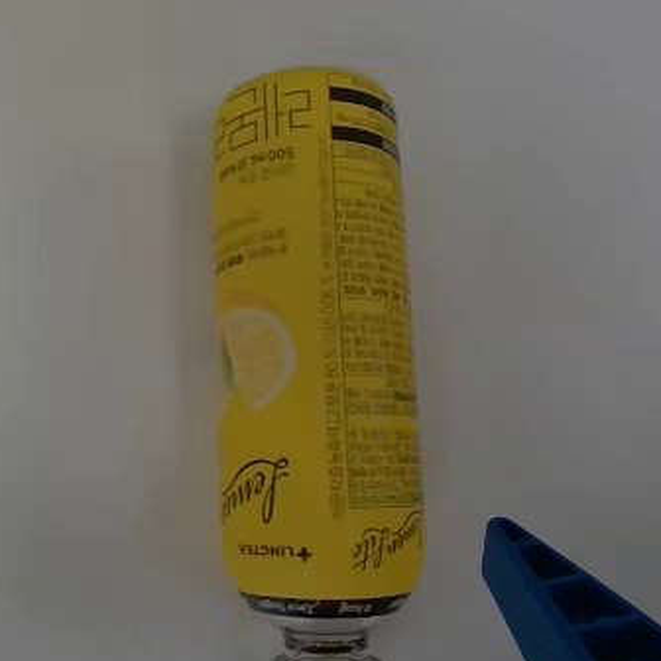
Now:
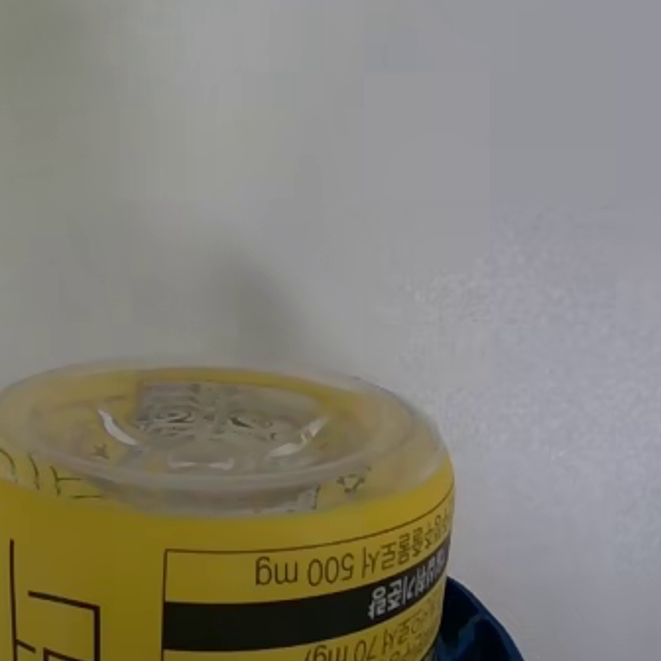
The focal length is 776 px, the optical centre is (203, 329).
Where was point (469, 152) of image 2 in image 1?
[431, 23]
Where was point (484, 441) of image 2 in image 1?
[446, 163]
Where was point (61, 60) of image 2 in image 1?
out of view
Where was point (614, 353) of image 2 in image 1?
[508, 123]
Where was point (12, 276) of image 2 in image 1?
[171, 57]
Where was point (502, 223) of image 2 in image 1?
[449, 57]
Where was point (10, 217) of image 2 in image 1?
[171, 25]
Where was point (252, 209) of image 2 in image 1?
[317, 37]
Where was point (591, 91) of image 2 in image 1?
[489, 3]
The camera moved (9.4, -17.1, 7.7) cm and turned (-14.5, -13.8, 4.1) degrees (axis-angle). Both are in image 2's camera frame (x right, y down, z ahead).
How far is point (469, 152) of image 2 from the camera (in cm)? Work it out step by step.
In image 1: (431, 23)
Lens distortion: small
Corrected for the turn = (431, 23) rotated by (14.5, 13.8, -4.1) degrees = (677, -322)
Shift in y = -322 - 152 = -474 px
Pixels from centre = -322 - 329 = -651 px
Depth = (focal length · move down - pixels from centre · move ahead) / shift = (776 · (-17.1) - (-651) · 7.7) / (-474) = (-13269.6 - (-5012.7)) / (-474) = -8256.9 / (-474) = 17.4 cm
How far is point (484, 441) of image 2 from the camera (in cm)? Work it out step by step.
In image 1: (446, 163)
Lens distortion: small
Corrected for the turn = (446, 163) rotated by (14.5, 13.8, -4.1) degrees = (689, -125)
Shift in y = -125 - 441 = -566 px
Pixels from centre = -125 - 329 = -454 px
Depth = (focal length · move down - pixels from centre · move ahead) / shift = (776 · (-17.1) - (-454) · 7.7) / (-566) = (-13269.6 - (-3495.8)) / (-566) = -9773.8 / (-566) = 17.3 cm
